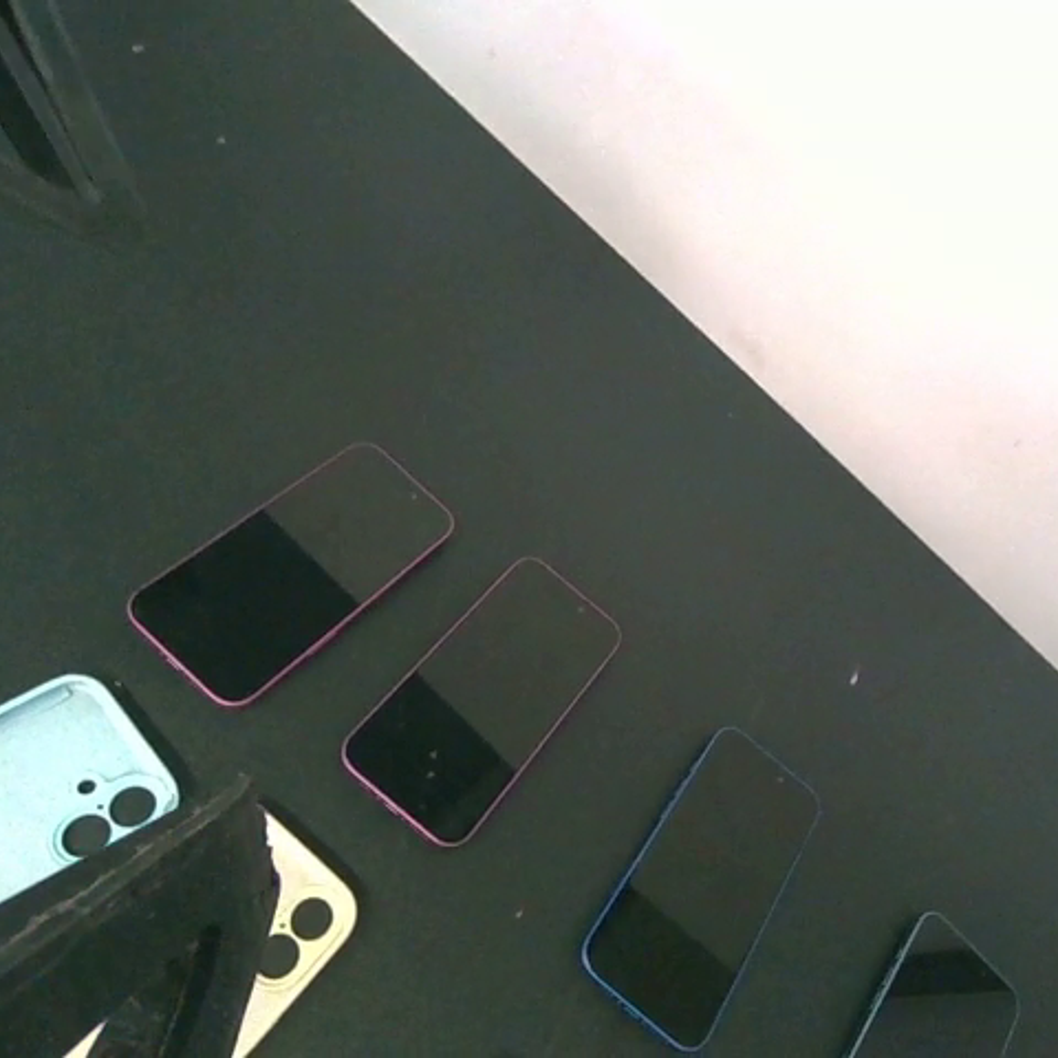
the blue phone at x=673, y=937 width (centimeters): 7
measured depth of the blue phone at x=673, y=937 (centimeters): 40
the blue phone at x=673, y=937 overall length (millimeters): 147
